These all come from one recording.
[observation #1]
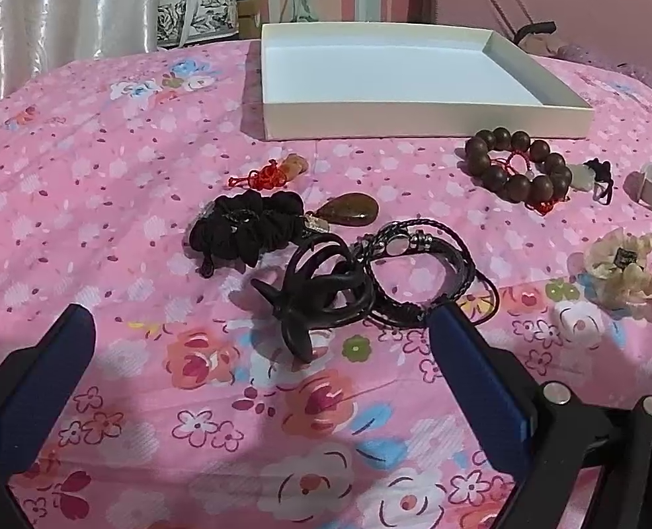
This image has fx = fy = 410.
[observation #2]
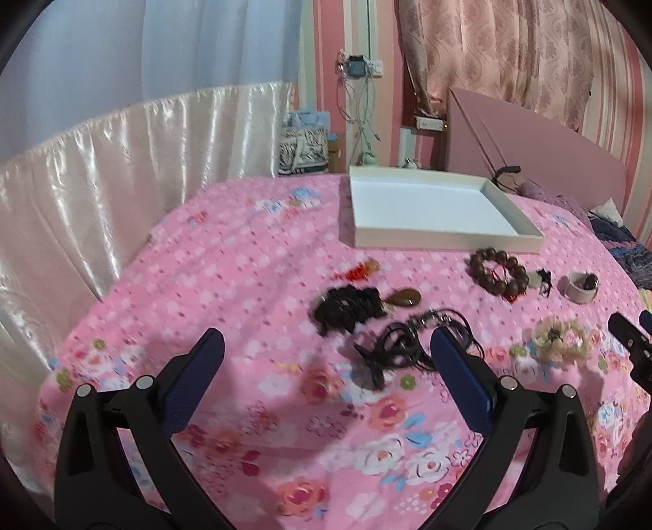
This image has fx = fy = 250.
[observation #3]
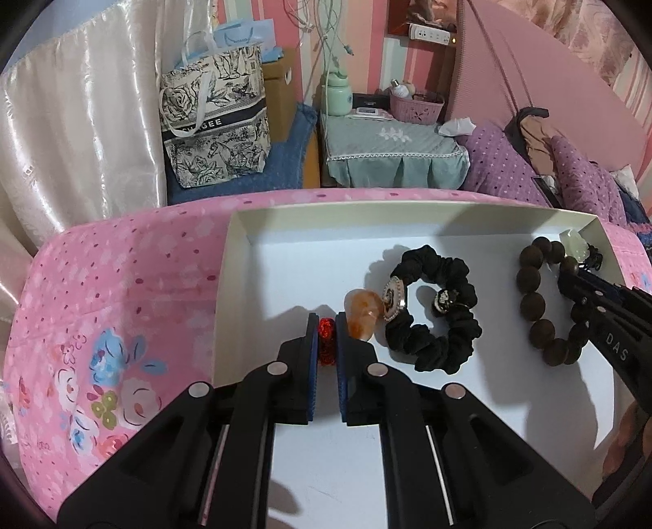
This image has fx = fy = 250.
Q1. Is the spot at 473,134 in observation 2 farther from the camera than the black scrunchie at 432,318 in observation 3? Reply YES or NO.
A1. YES.

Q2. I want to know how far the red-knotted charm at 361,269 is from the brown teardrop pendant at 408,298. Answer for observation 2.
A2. Approximately 2.7 in.

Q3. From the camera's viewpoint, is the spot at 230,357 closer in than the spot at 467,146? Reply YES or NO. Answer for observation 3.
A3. YES.

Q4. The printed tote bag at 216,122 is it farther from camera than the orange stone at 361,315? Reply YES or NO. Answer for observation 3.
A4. YES.

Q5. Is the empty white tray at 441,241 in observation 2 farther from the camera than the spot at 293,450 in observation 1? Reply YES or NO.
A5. YES.

